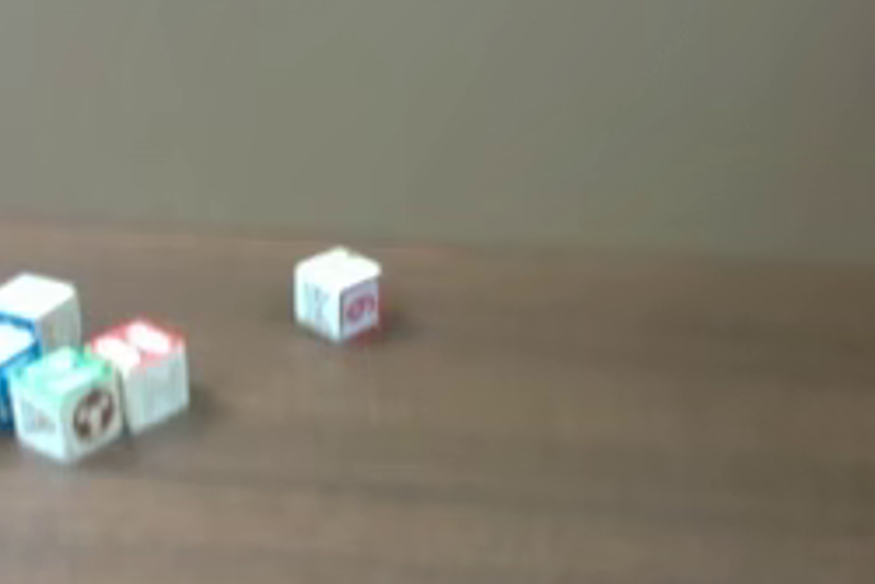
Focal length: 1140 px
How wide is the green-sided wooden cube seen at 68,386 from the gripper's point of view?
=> About 39 millimeters across.
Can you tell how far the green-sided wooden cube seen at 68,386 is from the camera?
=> The camera is 430 millimeters from the green-sided wooden cube seen at 68,386.
